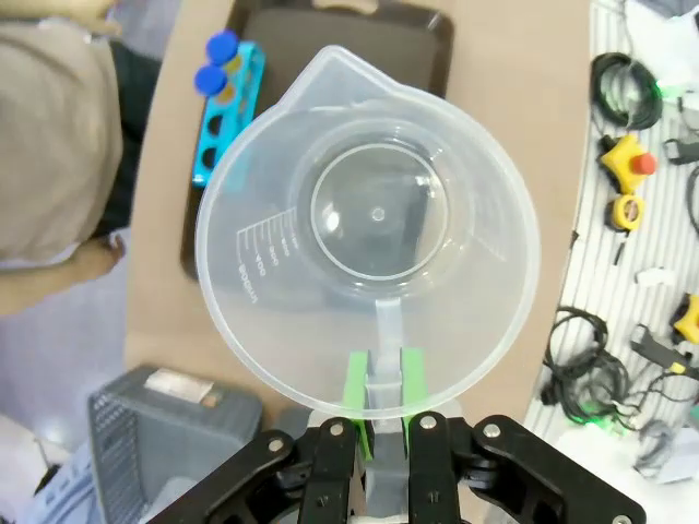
Need depth of the spot at pixel (x=352, y=43) from the camera. In m, please. Format: JSON
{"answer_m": 0.451}
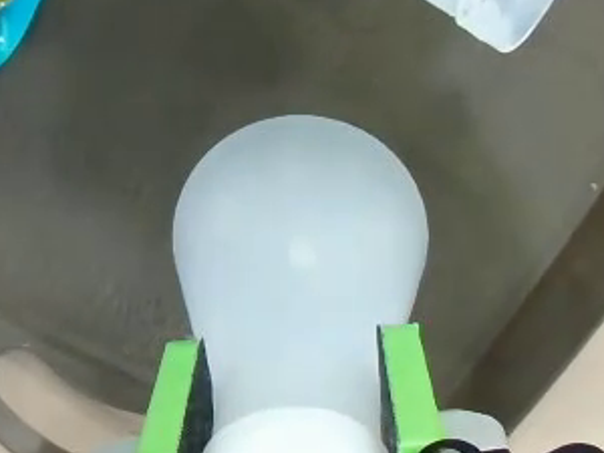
Need depth of the conical flask at (x=298, y=268) from the camera. In m, please. Format: JSON
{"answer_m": 0.170}
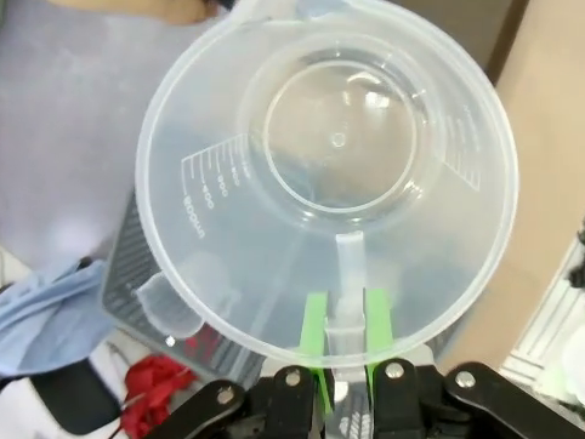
Need depth of the spot at pixel (x=564, y=176) from the camera. In m, please. Format: JSON
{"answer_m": 0.544}
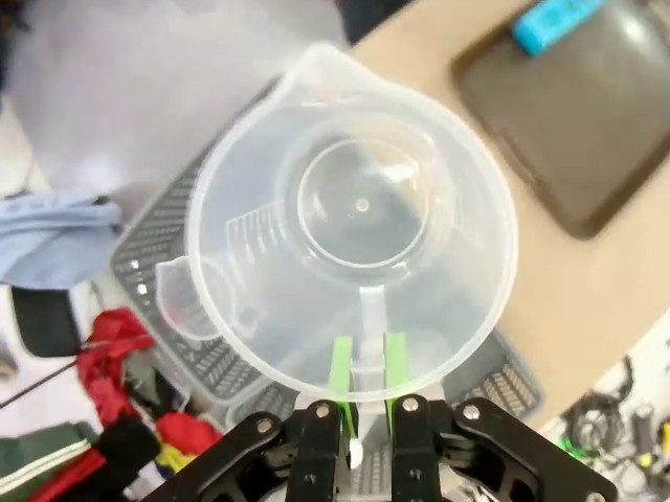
Need depth of the spot at pixel (x=320, y=31) from the camera. In m, please. Format: JSON
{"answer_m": 1.274}
